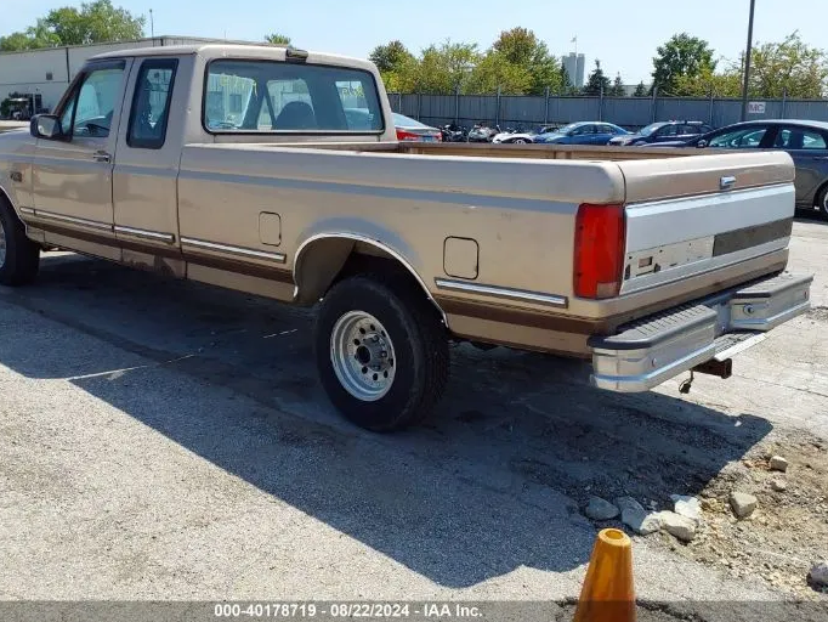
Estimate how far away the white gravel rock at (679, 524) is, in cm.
333.0
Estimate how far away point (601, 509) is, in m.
3.471
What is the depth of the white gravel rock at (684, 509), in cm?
351.0
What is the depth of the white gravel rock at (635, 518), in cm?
339.6
